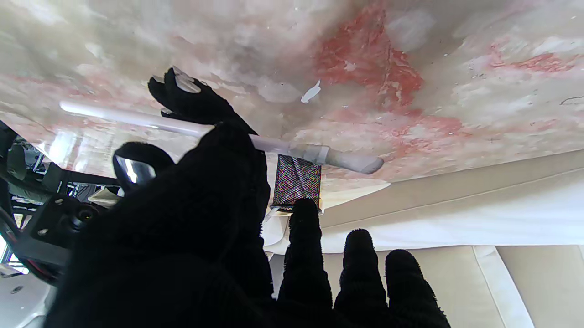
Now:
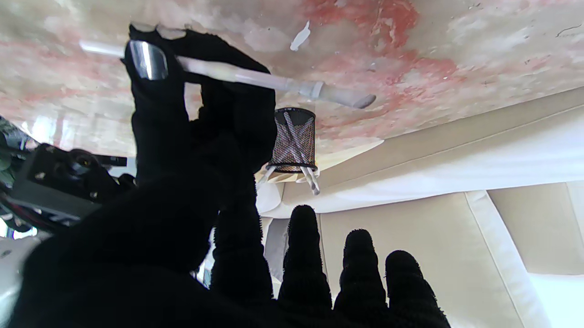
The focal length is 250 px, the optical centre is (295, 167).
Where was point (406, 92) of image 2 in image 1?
[412, 143]
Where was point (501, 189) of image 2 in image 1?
[510, 246]
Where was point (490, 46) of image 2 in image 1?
[494, 109]
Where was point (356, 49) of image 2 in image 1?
[364, 105]
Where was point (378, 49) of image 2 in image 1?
[384, 106]
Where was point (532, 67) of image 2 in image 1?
[537, 128]
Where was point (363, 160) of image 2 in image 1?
[368, 203]
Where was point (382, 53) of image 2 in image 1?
[388, 109]
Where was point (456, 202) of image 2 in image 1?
[463, 255]
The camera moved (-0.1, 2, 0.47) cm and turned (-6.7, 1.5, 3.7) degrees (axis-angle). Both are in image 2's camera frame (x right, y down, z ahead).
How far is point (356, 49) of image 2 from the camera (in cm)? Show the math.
Match in image 1: (364, 105)
Lens distortion: small
With the camera's turn undone = (364, 105) rotated by (6.7, -1.5, -3.7) degrees = (354, 69)
Disparity in y = 69 - 49 = 20 px
Pixels from centre = 69 - 167 = -98 px
Depth = (focal length * move down - pixels from centre * move ahead) / disparity = (250 * 2 - (-98) * 0.47) / 20 = (500 - (-46.06)) / 20 = 546.06 / 20 = 27.3 cm
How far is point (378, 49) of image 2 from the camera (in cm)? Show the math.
Match in image 1: (384, 106)
Lens distortion: small
With the camera's turn undone = (384, 106) rotated by (6.7, -1.5, -3.7) degrees = (375, 69)
Disparity in y = 69 - 49 = 20 px
Pixels from centre = 69 - 167 = -98 px
Depth = (focal length * move down - pixels from centre * move ahead) / disparity = (250 * 2 - (-98) * 0.47) / 20 = (500 - (-46.06)) / 20 = 546.06 / 20 = 27.3 cm
